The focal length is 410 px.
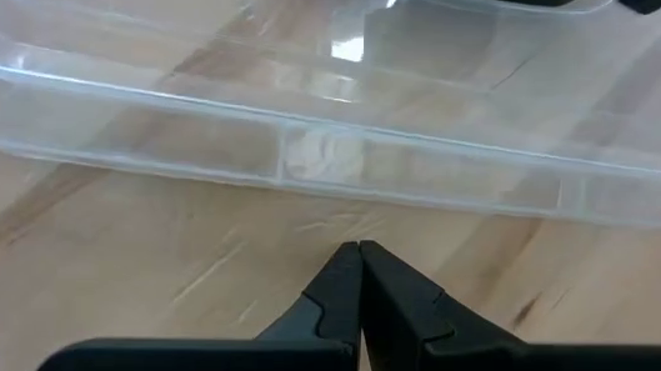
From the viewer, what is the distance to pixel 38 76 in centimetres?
9.0

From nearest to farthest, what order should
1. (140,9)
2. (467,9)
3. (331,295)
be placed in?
(331,295)
(140,9)
(467,9)

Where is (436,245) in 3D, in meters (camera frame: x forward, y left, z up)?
(0.118, -0.030, -0.017)

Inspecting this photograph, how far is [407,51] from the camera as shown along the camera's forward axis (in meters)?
0.112

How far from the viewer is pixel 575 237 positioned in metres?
0.129

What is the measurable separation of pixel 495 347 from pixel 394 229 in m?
0.075

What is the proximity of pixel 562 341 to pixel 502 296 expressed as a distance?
28 millimetres

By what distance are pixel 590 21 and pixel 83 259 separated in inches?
6.21

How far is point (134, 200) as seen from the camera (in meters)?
0.097

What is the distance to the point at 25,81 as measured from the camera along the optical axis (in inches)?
3.54

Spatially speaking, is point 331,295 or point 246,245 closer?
point 331,295

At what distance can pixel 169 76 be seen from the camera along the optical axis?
0.097 meters

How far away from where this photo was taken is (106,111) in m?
0.094

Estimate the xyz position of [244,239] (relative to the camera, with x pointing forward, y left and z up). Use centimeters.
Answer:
(10.4, 2.2, -1.4)

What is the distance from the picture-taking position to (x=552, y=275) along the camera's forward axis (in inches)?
5.04

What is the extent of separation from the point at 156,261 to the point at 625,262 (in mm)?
144

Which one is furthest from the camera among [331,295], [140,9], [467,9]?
[467,9]

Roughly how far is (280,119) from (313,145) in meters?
0.011

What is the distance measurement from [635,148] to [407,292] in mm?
108

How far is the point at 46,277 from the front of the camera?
93mm

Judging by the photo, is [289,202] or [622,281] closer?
[289,202]

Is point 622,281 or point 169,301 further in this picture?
point 622,281

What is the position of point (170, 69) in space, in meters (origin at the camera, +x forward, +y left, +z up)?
(0.097, 0.039, 0.028)
